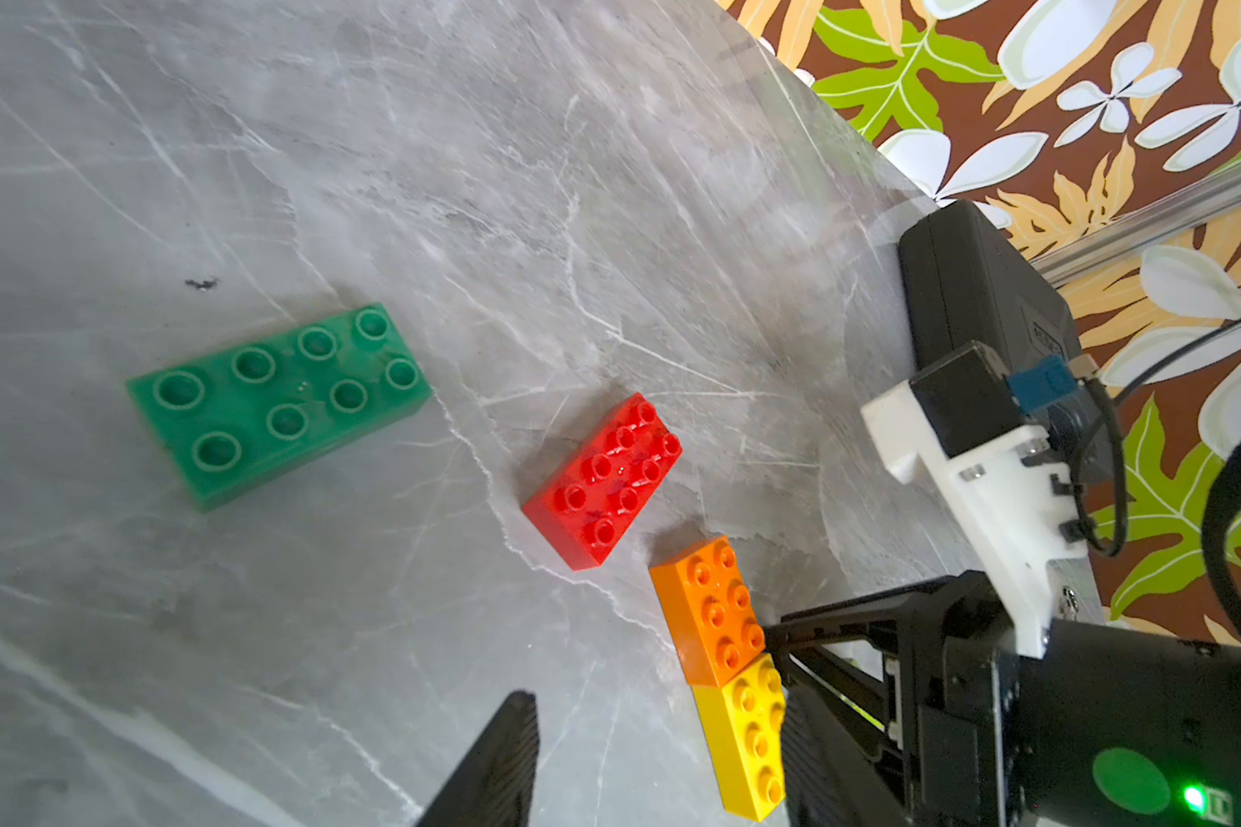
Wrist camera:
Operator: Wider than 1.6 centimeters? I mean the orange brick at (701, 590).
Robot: yes
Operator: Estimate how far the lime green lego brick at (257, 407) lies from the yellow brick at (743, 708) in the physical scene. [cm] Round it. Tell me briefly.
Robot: 19 centimeters or so.
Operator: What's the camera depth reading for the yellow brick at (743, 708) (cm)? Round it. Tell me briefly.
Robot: 21 centimeters or so.
